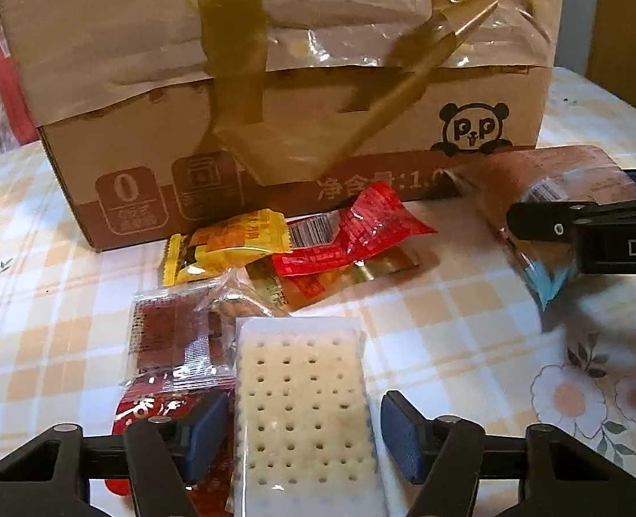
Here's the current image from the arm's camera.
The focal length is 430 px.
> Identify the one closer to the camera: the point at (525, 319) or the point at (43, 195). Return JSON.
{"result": "point at (525, 319)"}
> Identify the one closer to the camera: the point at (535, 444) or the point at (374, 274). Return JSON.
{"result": "point at (535, 444)"}
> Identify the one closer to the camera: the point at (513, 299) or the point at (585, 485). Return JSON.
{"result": "point at (585, 485)"}
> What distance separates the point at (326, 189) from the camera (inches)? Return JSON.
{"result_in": 9.7}
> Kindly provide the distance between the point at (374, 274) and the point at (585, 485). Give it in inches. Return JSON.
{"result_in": 6.3}
